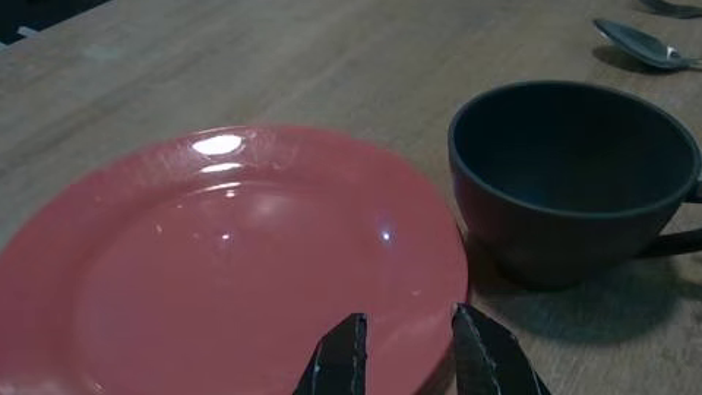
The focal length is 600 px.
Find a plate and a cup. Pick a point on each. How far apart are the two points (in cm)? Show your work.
Plate: pixel (154, 313), depth ≈ 26.2 cm
Cup: pixel (553, 192), depth ≈ 29.7 cm
Difference across the image ≈ 19.5 cm
Depth difference = 29.7 - 26.2 = 3.5 cm
Straight-line distance = sqrt(difference across the image^2 + depth difference^2) = sqrt(19.5^2 + 3.5^2) = 19.8 cm
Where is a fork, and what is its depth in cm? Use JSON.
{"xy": [661, 6], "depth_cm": 50.6}
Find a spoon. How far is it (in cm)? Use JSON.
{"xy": [641, 46], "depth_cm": 43.3}
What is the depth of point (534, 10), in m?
0.511
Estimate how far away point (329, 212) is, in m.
0.306
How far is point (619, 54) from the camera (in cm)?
45.2
